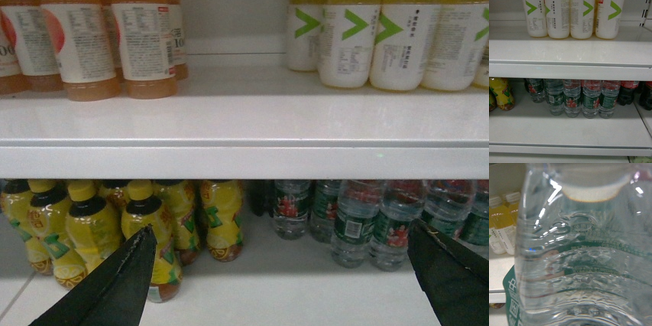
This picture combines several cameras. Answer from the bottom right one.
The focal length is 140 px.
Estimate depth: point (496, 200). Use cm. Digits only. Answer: 38.3
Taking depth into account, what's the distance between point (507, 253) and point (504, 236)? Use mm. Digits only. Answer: 87
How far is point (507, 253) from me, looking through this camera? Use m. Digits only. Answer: 0.477
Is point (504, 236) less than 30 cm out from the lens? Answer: no
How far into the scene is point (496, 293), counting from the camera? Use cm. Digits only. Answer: 32.3
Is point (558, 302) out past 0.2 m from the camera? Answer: no
